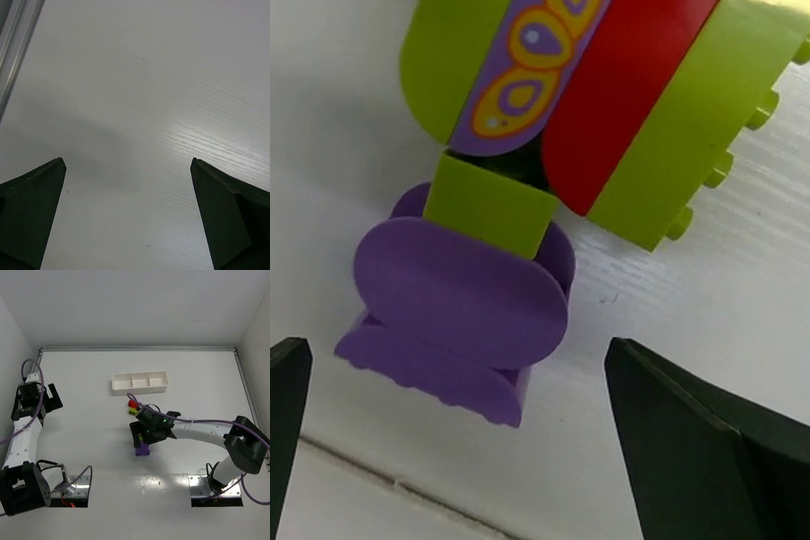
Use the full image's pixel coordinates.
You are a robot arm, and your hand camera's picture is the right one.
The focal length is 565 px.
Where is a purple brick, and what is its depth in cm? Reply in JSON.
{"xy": [450, 307], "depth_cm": 15.9}
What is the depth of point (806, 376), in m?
0.175
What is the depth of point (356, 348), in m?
0.176
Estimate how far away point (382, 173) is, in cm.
17.8
